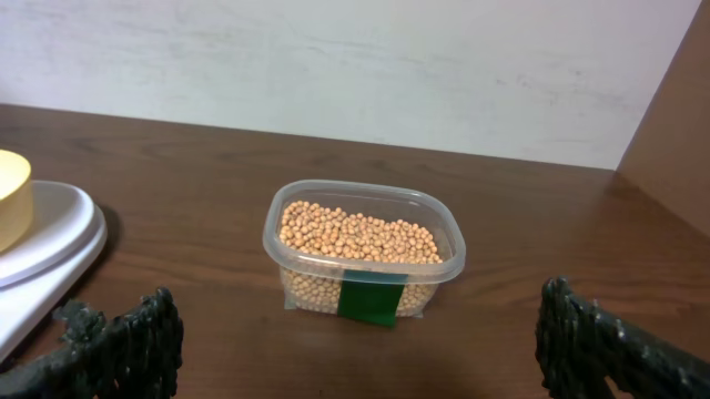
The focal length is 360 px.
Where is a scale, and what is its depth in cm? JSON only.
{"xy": [46, 261], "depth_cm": 26.7}
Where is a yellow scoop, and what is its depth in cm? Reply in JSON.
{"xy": [16, 183], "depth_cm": 26.1}
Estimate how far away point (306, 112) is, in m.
0.59
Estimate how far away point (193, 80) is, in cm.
55.6
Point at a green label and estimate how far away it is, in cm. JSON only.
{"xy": [368, 303], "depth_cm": 27.6}
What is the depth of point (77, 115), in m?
0.57
